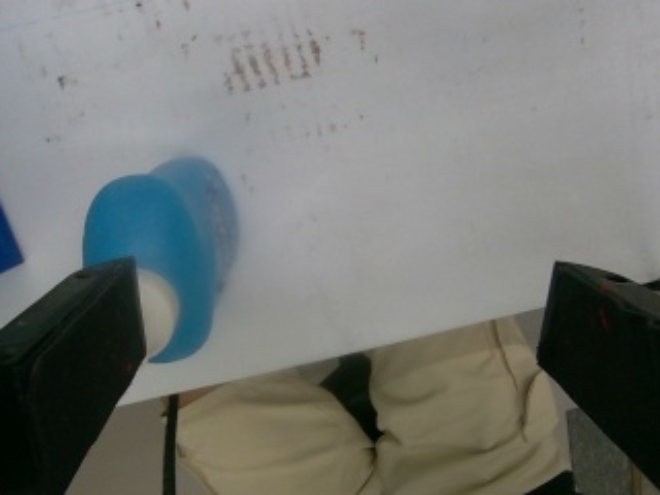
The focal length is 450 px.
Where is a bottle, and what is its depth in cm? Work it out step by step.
Location: (168, 242)
Opposite edges: (123, 178), (214, 306)
Size in pixels = √((214 − 123)² + (306 − 178)²) = 157 px
Real size ≈ 6.8 cm
Depth = focal length × real size / size in pixels = 450 × 6.8 / 157 = 19.5 cm
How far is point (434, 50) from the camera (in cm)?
31.9
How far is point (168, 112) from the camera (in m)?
0.317
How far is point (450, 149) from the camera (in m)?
0.338
